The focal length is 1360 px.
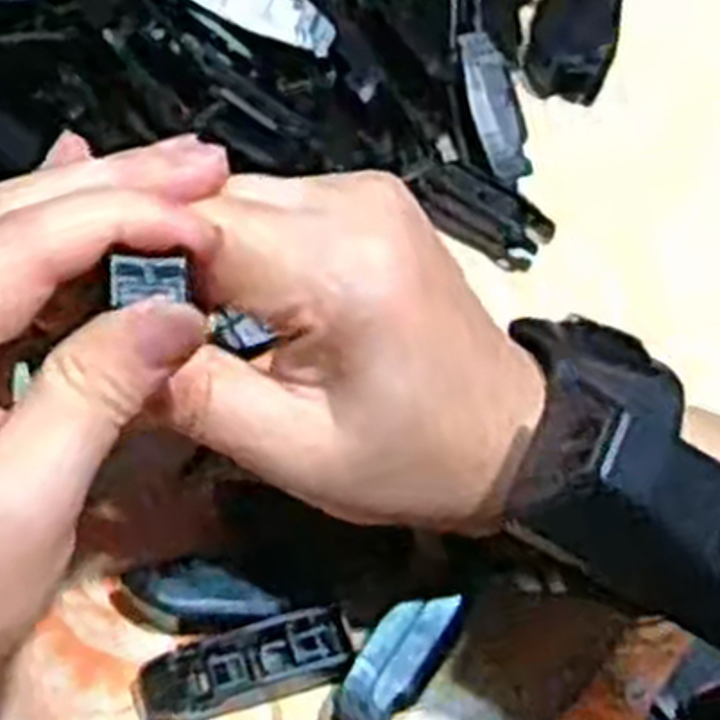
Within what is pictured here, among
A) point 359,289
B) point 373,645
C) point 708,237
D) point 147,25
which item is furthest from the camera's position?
point 708,237

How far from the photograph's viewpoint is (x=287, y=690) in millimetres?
354

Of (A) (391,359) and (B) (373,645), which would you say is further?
(B) (373,645)

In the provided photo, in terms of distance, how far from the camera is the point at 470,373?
295 mm

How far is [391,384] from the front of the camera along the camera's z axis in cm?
28.4

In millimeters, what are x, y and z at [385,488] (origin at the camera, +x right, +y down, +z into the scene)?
(6, 28, 291)

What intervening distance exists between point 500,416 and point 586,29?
218 millimetres

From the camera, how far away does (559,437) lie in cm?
27.2

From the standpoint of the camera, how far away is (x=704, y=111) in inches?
18.78

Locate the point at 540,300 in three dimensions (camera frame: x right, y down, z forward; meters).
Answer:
(0.056, -0.018, 0.436)

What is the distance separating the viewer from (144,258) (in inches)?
10.35

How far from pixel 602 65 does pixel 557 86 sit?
17 millimetres

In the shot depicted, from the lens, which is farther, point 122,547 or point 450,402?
point 122,547

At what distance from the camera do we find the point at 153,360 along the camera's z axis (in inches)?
10.25

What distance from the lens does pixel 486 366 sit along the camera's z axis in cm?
30.1

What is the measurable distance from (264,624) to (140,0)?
182 millimetres

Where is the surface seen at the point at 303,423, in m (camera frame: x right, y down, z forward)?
(-0.012, 0.014, 0.290)

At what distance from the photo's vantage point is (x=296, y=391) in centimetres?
29.3

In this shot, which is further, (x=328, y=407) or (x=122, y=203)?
(x=328, y=407)

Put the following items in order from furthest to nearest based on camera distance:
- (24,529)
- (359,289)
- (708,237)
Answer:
(708,237) > (359,289) > (24,529)

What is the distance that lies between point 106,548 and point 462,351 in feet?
0.436

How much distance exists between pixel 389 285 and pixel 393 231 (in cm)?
1.2

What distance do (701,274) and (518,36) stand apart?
0.101m
